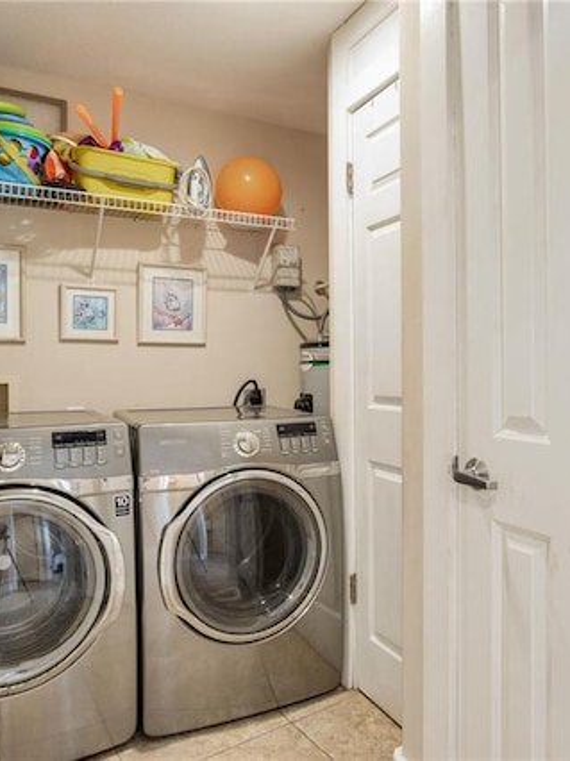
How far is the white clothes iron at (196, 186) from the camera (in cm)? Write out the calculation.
Opposite edges: (202, 155), (201, 211)
Actual size across the view ≈ 22.9 cm
Size in pixels = √((202 - 201)² + (211 - 155)²) = 56 px
Focal length ≈ 570 px
Distance from the camera = focal length × actual size / size in pixels = 570 × 22.9 / 56 = 233.1 cm
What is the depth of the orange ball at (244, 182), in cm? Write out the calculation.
Opposite edges: (214, 186), (283, 186)
Actual size across the view ≈ 30.3 cm
Size in pixels = 283 - 214 = 69 px
Distance from the camera = focal length × actual size / size in pixels = 570 × 30.3 / 69 = 250.3 cm
